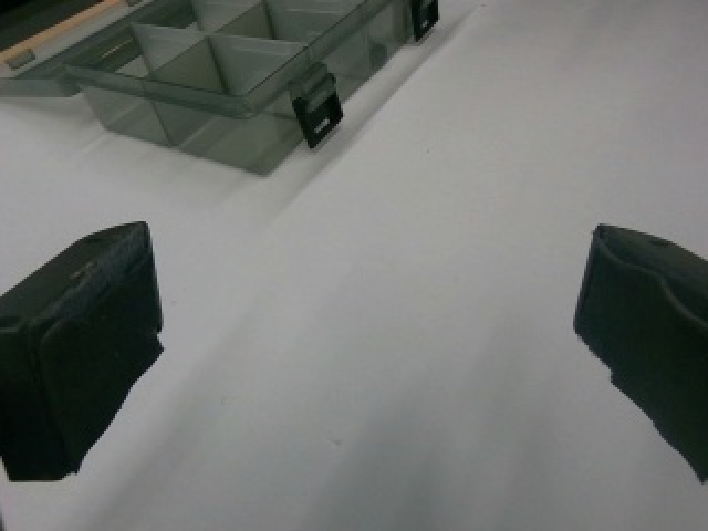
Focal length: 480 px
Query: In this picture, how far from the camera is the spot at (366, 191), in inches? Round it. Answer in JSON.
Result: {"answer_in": 8}
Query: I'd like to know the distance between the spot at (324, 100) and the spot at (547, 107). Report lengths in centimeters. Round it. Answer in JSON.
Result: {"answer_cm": 11}
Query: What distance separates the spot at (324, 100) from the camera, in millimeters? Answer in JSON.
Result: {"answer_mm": 223}
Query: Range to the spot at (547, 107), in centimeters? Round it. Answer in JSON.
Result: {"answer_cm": 23}
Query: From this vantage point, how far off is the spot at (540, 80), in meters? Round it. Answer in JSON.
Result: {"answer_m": 0.25}
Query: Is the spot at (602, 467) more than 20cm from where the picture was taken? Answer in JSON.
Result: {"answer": false}
